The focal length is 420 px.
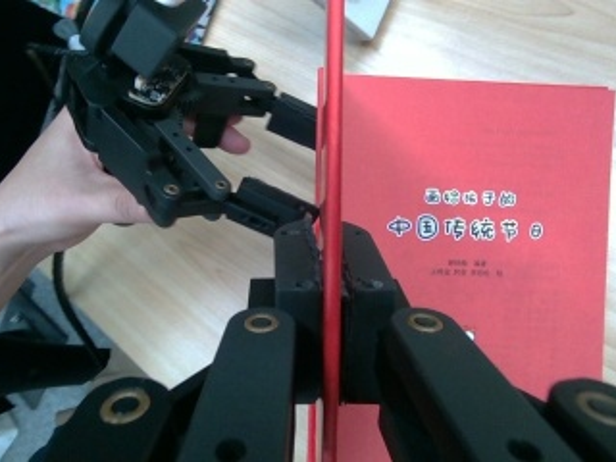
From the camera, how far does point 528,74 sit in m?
0.29

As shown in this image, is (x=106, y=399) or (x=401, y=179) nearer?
(x=106, y=399)

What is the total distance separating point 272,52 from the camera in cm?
35.8

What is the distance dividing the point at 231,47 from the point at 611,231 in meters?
0.32

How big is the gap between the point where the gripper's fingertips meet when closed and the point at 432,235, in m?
0.09

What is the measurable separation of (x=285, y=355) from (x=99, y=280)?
41.7 centimetres

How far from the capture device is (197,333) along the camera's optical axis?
37.3cm

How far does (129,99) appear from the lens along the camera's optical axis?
0.609 ft

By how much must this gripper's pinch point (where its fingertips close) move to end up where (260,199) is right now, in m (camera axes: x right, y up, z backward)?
(-0.024, 0.021, -0.074)

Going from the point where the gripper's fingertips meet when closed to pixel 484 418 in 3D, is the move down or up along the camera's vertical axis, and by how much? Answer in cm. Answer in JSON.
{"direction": "down", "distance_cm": 1.7}

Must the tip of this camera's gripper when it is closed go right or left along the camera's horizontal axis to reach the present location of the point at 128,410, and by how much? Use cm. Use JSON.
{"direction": "left", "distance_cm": 2.7}

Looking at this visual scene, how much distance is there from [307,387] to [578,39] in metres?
0.30

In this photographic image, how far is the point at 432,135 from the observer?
0.19 meters

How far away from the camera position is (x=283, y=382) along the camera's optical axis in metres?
0.06

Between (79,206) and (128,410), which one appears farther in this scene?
(79,206)

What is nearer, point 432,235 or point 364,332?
point 364,332

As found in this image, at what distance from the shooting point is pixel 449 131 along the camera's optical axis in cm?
18.6

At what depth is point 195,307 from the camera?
37.5 cm

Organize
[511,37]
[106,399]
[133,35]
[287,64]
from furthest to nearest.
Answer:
[287,64] → [511,37] → [133,35] → [106,399]

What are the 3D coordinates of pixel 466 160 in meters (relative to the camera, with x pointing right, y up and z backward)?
(0.069, 0.031, -0.188)

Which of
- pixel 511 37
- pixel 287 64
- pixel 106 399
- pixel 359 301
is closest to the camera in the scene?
pixel 106 399

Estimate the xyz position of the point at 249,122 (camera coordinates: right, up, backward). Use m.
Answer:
(-0.052, 0.095, -0.363)

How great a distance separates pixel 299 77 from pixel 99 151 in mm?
202

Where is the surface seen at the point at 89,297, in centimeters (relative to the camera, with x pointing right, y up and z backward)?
(-22.9, -7.0, -42.4)

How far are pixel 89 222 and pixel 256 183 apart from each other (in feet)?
0.37

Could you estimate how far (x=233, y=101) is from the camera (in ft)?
0.76

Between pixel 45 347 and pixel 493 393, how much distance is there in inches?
24.16
